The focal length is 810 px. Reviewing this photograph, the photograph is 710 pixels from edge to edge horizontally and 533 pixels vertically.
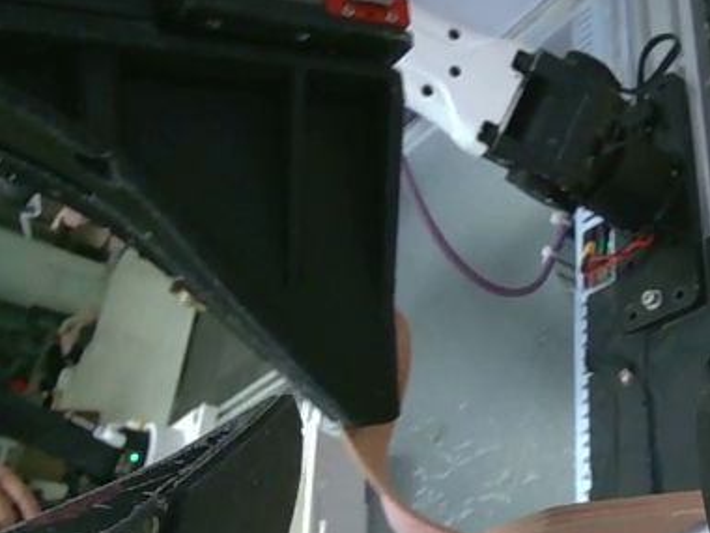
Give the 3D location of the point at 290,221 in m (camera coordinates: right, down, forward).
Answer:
(-0.013, -0.009, 0.180)

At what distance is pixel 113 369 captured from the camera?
463.2cm

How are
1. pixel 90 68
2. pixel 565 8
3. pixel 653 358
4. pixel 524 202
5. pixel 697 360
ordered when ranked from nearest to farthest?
pixel 90 68, pixel 697 360, pixel 653 358, pixel 524 202, pixel 565 8

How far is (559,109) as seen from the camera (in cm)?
46.8

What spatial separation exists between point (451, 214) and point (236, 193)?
25.25 inches

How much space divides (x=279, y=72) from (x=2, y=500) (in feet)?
2.856

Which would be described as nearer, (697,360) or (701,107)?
(697,360)

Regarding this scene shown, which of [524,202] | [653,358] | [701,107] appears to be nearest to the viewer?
[653,358]

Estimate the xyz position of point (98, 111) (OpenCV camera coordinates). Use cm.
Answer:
(-4.6, -2.9, 16.3)

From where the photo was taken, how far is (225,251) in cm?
17.7

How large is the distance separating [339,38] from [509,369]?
19.17 inches

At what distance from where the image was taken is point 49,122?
0.160 meters

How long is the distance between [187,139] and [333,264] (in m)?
0.040

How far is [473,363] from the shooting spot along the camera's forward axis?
2.218ft

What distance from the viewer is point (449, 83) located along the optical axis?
471 mm

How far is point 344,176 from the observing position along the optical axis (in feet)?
0.621

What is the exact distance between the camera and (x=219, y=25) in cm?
16.6

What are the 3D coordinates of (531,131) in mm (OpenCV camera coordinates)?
(105, -80, 470)

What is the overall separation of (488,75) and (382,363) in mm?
322

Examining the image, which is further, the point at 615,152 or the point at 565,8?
the point at 565,8

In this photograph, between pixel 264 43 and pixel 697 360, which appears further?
pixel 697 360

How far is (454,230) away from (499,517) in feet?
0.995

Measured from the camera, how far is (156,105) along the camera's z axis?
0.176m
